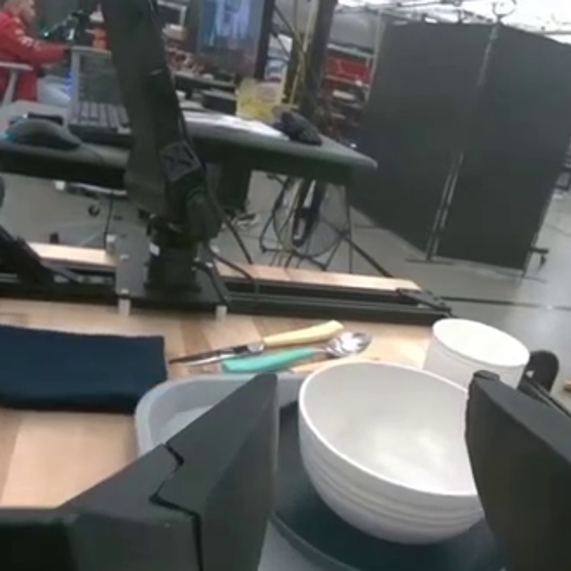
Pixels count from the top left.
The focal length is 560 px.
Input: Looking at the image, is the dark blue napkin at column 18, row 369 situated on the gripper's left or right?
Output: left
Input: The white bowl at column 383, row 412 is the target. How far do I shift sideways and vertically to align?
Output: right: 3.9 centimetres and down: 18.0 centimetres
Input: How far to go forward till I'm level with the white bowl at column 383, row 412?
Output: approximately 27.9 centimetres
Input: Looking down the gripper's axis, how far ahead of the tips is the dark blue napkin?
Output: approximately 29.9 centimetres
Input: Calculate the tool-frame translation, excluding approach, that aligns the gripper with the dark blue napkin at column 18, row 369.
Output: left: 25.0 centimetres and down: 15.5 centimetres
